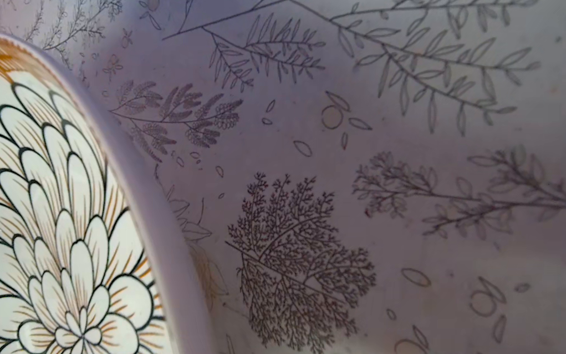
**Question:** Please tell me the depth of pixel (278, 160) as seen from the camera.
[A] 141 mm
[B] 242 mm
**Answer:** A

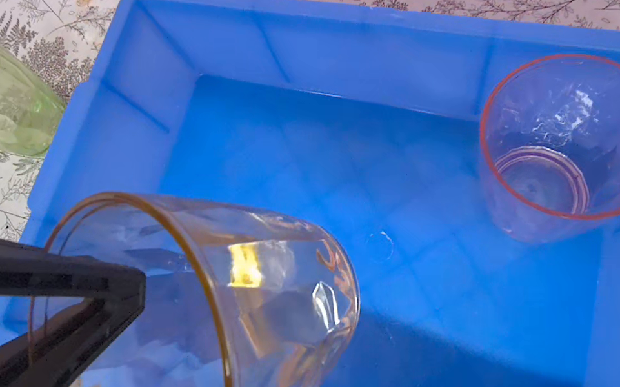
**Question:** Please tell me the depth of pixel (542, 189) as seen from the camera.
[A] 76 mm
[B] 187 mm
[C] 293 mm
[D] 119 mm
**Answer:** C

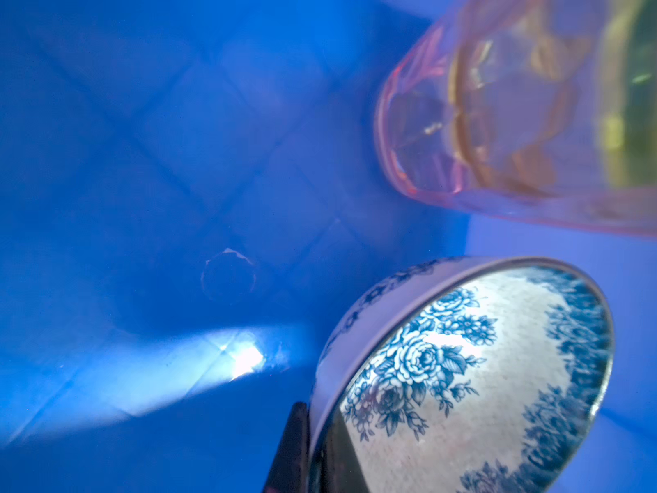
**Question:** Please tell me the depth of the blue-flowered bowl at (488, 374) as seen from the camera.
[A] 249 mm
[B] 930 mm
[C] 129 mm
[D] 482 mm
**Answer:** C

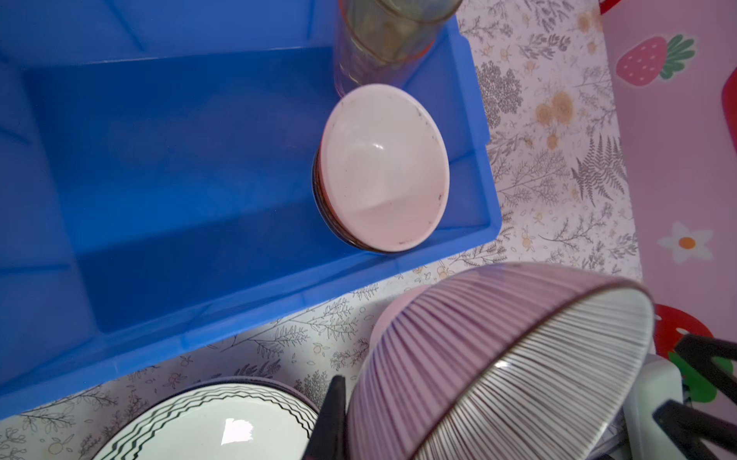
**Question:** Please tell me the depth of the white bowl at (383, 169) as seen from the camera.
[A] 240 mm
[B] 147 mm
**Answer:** A

